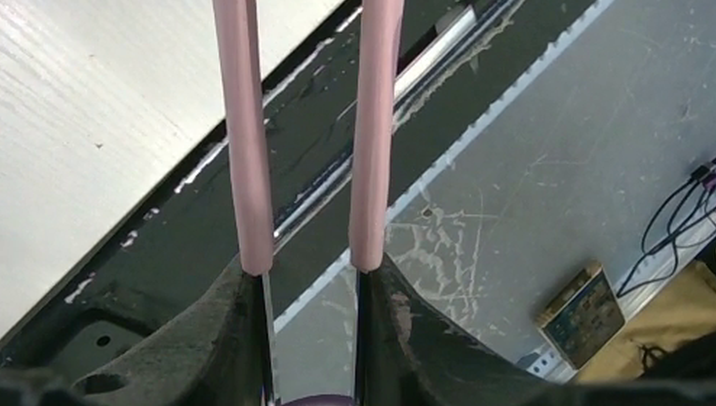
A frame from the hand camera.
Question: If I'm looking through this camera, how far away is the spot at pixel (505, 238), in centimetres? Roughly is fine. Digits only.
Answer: 45

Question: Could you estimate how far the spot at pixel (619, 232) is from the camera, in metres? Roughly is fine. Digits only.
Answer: 0.56

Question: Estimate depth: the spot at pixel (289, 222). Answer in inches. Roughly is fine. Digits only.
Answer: 13

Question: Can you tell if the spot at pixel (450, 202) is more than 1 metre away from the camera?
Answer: Nope

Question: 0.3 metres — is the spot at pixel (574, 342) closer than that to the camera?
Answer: Nope

